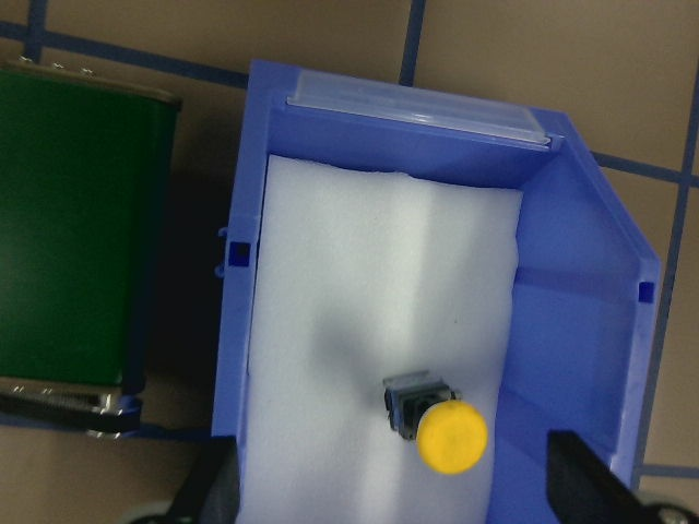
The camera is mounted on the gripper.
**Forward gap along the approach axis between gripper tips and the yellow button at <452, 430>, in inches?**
~4 in

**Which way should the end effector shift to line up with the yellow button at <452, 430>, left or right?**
right

